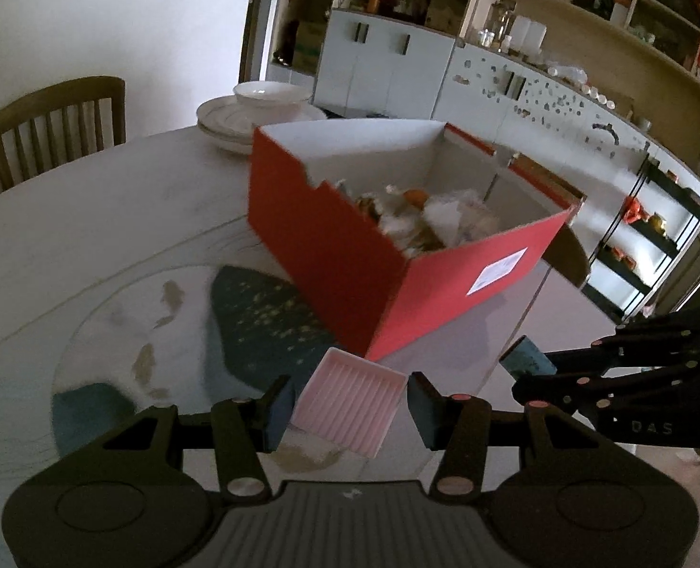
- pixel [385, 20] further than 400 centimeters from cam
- Nope.
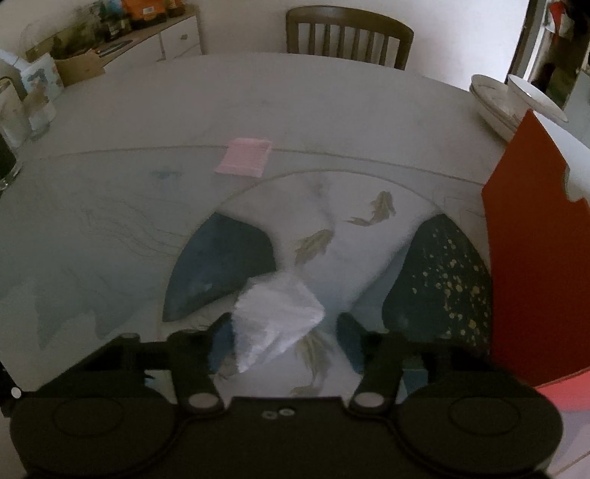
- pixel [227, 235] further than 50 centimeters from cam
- Nope.
